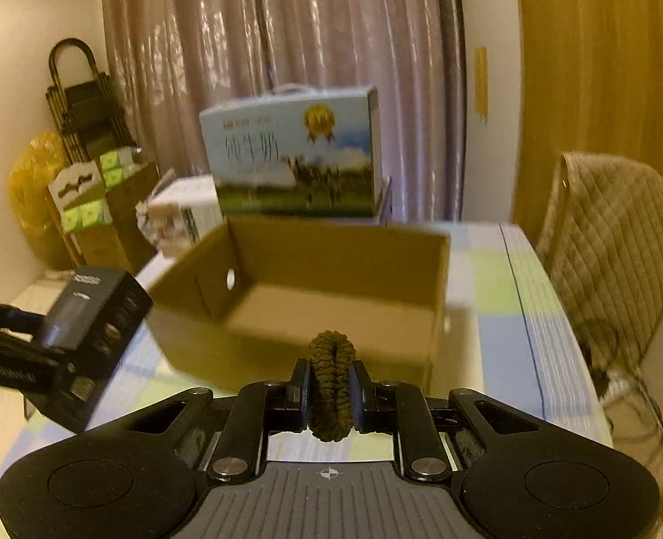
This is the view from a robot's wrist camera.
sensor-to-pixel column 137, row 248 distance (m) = 1.223
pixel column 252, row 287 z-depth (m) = 0.566
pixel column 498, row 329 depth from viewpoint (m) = 0.432
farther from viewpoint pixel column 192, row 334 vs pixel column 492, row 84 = pixel column 492, row 84
